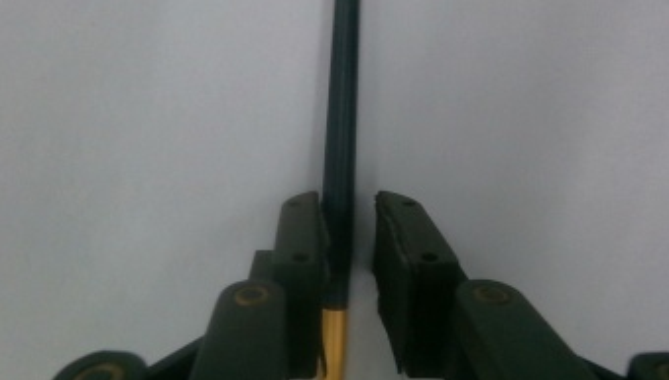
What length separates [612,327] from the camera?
0.402 feet

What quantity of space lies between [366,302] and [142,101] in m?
0.078

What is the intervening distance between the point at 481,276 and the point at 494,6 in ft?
0.233

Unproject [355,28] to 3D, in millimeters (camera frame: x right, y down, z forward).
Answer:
(5, -40, 107)

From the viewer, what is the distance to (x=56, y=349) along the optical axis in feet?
0.354

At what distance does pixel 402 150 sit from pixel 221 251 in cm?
5.5

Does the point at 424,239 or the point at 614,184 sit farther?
the point at 614,184

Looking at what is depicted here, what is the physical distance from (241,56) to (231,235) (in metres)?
0.046

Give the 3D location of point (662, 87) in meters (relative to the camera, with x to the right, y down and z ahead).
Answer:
(0.087, -0.027, 0.120)

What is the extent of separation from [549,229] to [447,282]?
0.060m

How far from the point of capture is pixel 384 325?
0.289ft

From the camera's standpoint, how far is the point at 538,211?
11.8 centimetres

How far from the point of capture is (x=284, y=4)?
0.109m

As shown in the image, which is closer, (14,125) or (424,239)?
(424,239)

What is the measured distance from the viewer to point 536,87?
0.116 m

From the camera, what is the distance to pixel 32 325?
10.7 centimetres

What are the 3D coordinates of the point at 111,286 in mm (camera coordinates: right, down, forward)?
(-59, 26, 109)

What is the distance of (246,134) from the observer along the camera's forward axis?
110mm

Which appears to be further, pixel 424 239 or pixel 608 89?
pixel 608 89

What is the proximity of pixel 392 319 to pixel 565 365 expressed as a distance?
0.110 feet

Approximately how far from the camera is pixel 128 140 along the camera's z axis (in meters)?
0.107
